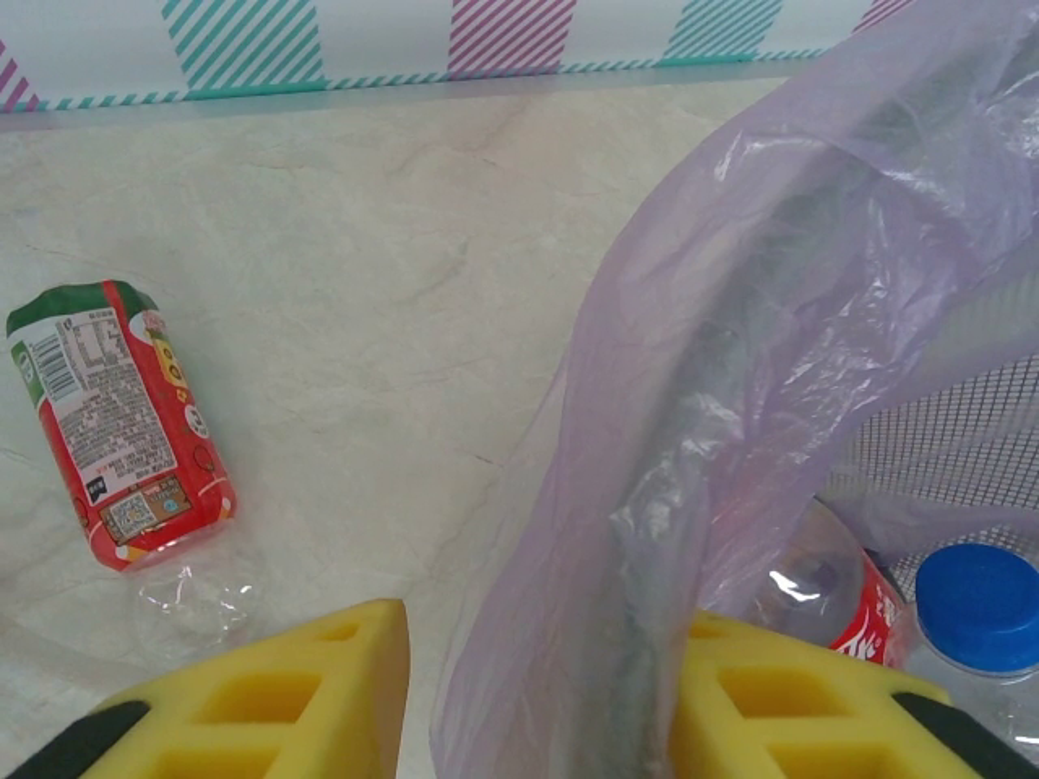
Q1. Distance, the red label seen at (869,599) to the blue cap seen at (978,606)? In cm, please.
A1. 4.1 cm.

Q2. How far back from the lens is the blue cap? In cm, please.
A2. 17.1 cm.

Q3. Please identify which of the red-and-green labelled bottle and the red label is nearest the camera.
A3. The red label.

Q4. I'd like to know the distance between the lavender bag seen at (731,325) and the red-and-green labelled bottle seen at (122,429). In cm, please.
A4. 26.9 cm.

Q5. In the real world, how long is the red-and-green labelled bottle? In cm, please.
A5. 12.4 cm.

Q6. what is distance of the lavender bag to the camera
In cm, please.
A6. 7.3 cm.

